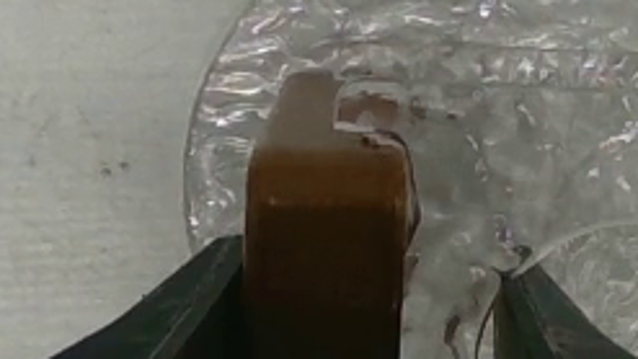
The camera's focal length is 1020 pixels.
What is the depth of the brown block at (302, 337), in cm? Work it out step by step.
Actual size ≈ 1.7 cm
Edges: (248, 334), (398, 343)
Size in pixels = √((398 - 248)² + (343 - 334)²) = 150 px
Depth = focal length · actual size / size in pixels = 1020 · 1.7 / 150 = 11.6 cm
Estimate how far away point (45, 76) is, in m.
0.192
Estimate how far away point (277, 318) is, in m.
0.115
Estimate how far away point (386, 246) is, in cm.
11.4
